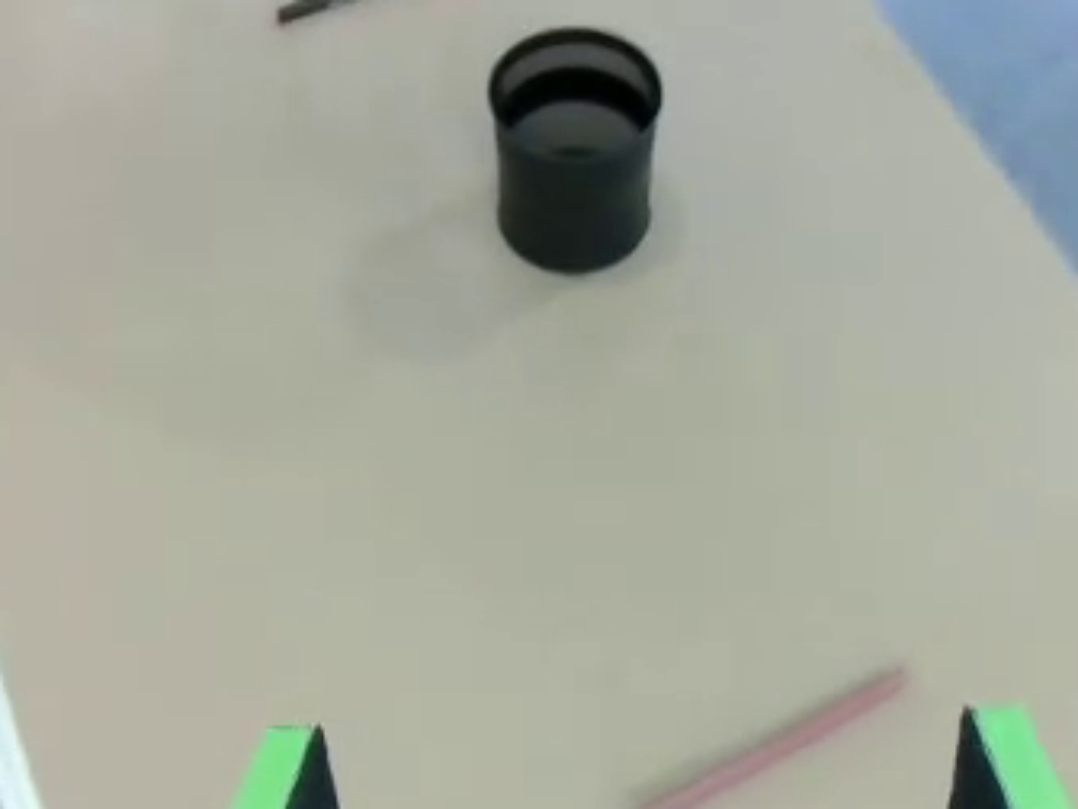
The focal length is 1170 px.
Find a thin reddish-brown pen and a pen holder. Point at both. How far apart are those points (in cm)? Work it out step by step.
Thin reddish-brown pen: at (877, 688), depth: about 51.6 cm
Pen holder: at (572, 94), depth: about 56.4 cm
Gap across the image: about 31.8 cm
Depth gap = 56.4 - 51.6 = 4.8 cm
Straight-line distance = sqrt(gap across the image^2 + depth gap^2) = sqrt(31.8^2 + 4.8^2) = 32.2 cm
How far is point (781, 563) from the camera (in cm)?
54.4
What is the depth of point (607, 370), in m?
0.582
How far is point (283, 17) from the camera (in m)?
0.669
